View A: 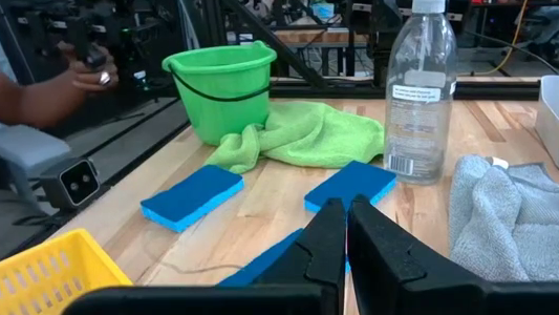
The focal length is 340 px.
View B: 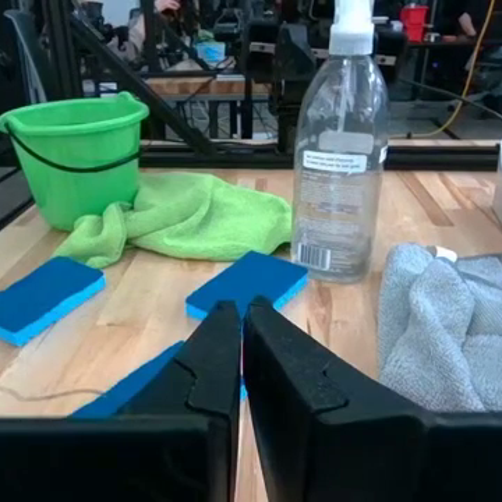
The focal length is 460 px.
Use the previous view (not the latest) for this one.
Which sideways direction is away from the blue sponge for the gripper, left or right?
right
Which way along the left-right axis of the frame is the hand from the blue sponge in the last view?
right
